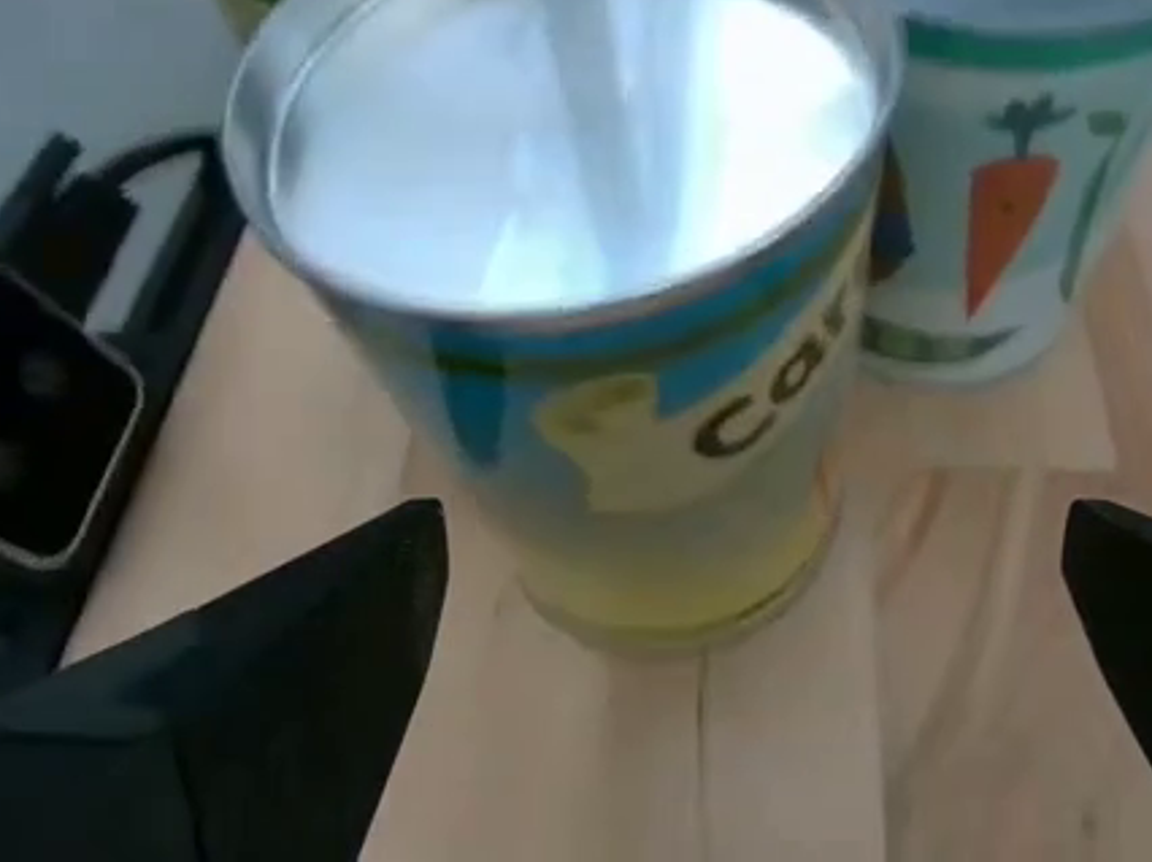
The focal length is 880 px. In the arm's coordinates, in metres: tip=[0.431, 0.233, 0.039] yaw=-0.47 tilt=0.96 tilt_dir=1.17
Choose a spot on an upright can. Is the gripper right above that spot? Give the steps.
Upright can: pixel (571, 241)
Spot straight below the gripper: (770, 529)
Offset right in the picture: about -0.016 m
Offset up in the picture: about 0.010 m
Picture right, in the arm's axes = (cos(yaw), sin(yaw)) = (cos(-0.47), sin(-0.47)) = (0.892, -0.453)
Picture up, in the arm's axes = (-sin(yaw), cos(yaw)) = (0.453, 0.892)
Move = offset right * picture right + offset up * picture up = -0.016 * (0.892, -0.453) + 0.010 * (0.453, 0.892) = (-0.010, 0.016) m
New position = tip + move = (0.431, 0.233) + (-0.010, 0.016) = (0.421, 0.249) m
Length of the move = sqrt((-0.010)^2 + 0.016^2) = 0.019 m
Lined up (within 0.02 m)? 0.019 < 0.02, so yes
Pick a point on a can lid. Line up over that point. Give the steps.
Can lid: pixel (571, 120)
Spot straight below the gripper: (770, 529)
Offset right in the picture: about -0.018 m
Offset up in the picture: about 0.027 m
Picture right, in the arm's axes = (cos(yaw), sin(yaw)) = (cos(-0.47), sin(-0.47)) = (0.892, -0.453)
Picture up, in the arm's axes = (-sin(yaw), cos(yaw)) = (0.453, 0.892)
Move = offset right * picture right + offset up * picture up = -0.018 * (0.892, -0.453) + 0.027 * (0.453, 0.892) = (-0.004, 0.032) m
New position = tip + move = (0.431, 0.233) + (-0.004, 0.032) = (0.427, 0.265) m
Length of the move = sqrt((-0.004)^2 + 0.032^2) = 0.032 m
Lined up to begin with (within 0.02 m)? 0.032 >= 0.02, so no
